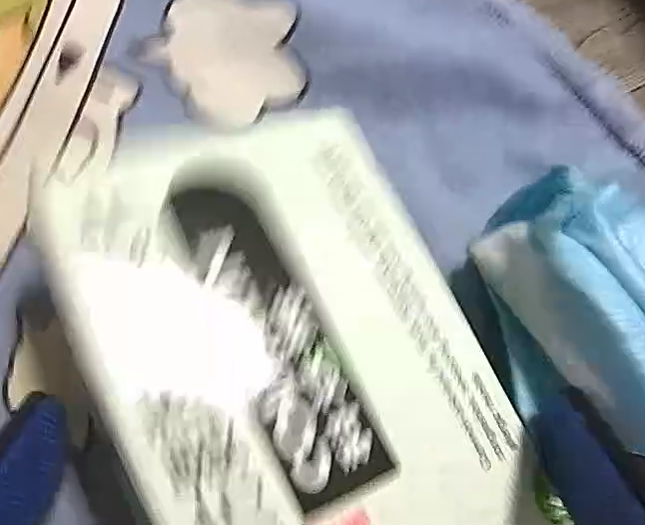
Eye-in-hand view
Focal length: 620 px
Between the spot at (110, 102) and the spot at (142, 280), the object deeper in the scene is the spot at (110, 102).
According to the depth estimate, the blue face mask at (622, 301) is 111 mm from the camera.
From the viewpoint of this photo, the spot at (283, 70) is 153 mm away.
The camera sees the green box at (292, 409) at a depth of 101 mm.
